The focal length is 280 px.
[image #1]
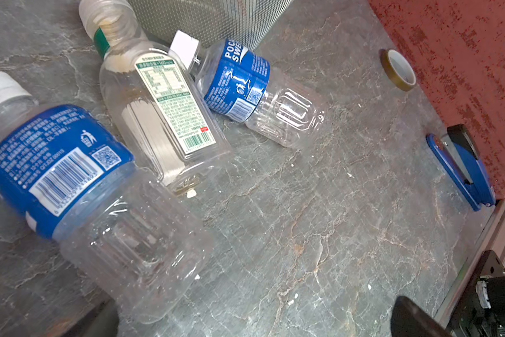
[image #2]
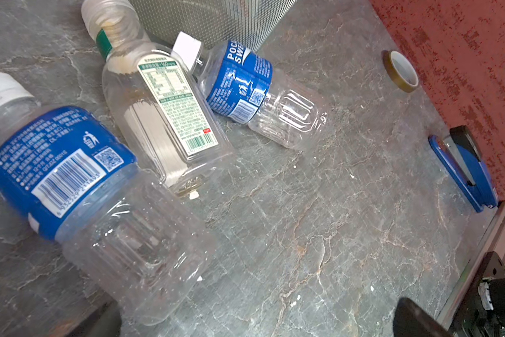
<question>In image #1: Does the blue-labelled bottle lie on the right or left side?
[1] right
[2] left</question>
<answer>2</answer>
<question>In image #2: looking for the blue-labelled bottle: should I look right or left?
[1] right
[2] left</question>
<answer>2</answer>
